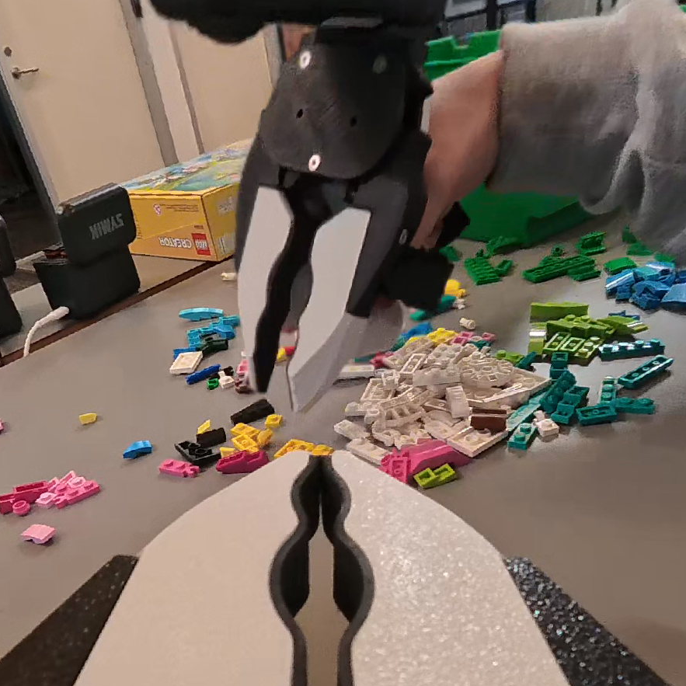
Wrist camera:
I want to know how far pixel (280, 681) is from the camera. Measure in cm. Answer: 6.7 cm
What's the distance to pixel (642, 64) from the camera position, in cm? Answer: 30.1 cm
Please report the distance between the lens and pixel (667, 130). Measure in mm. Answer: 296 mm
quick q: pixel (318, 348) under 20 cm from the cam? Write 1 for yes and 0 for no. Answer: 0
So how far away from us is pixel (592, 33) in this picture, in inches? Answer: 12.3 in
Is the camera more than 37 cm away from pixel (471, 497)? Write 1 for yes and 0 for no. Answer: 0
